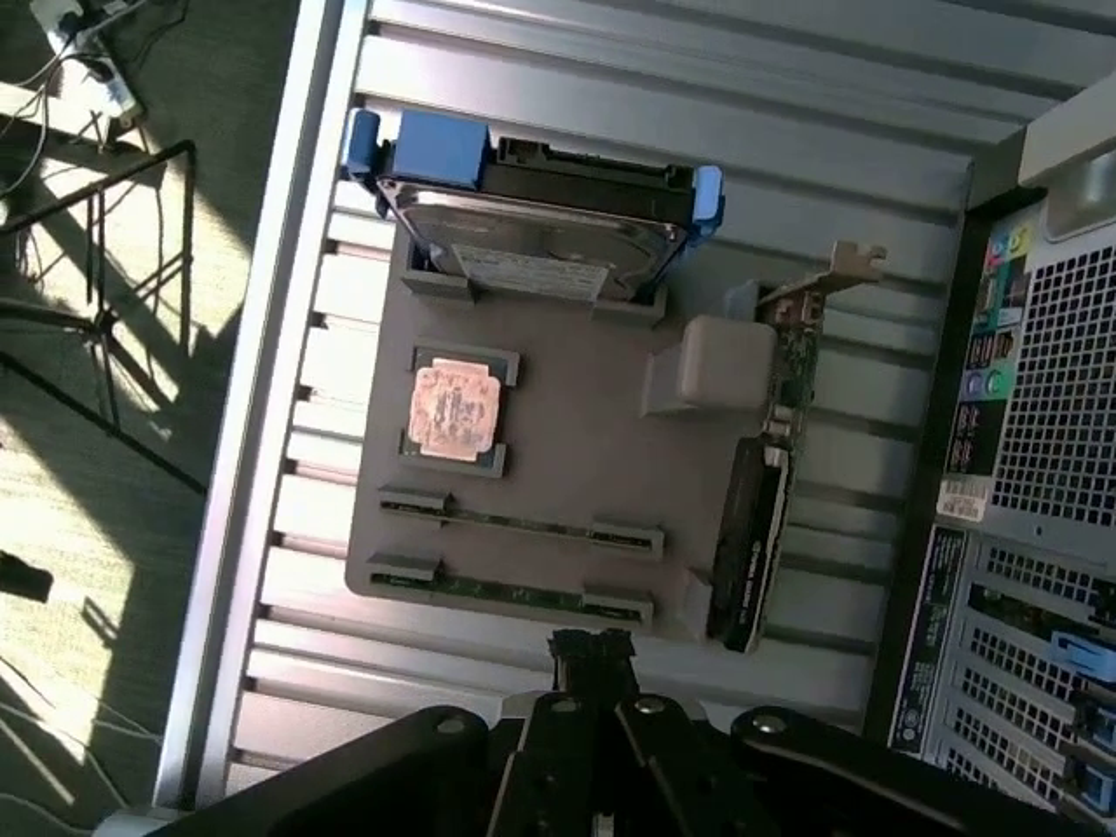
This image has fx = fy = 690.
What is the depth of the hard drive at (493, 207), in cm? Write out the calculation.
Actual size ≈ 11.2 cm
Opposite edges: (361, 182), (693, 245)
Size in pixels = √((693 - 361)² + (245 - 182)²) = 338 px
Distance = focal length · actual size / size in pixels = 690 · 11.2 / 338 = 22.9 cm
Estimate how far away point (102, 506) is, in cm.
118.9
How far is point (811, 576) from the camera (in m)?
0.37
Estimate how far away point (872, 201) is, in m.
0.37
